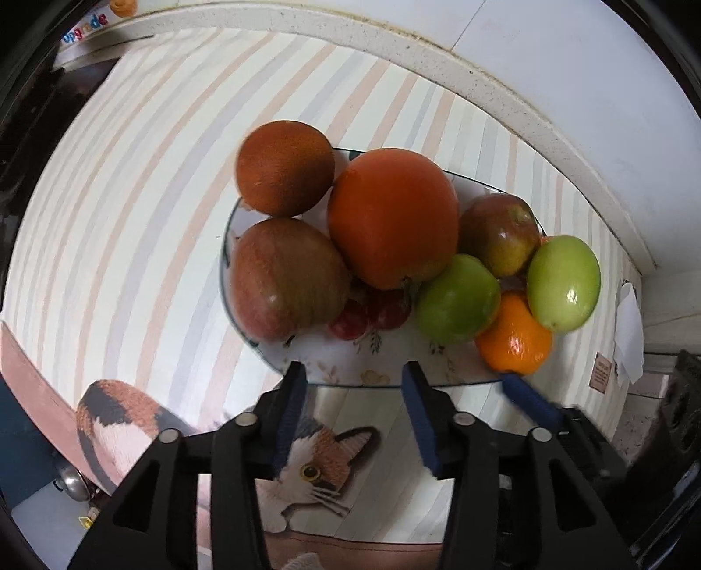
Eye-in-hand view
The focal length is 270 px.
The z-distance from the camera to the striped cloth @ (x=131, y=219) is one hundred fifty-nine millimetres.
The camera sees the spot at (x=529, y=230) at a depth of one hundred forty-eight millimetres.
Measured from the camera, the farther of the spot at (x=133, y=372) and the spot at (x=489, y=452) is the spot at (x=133, y=372).
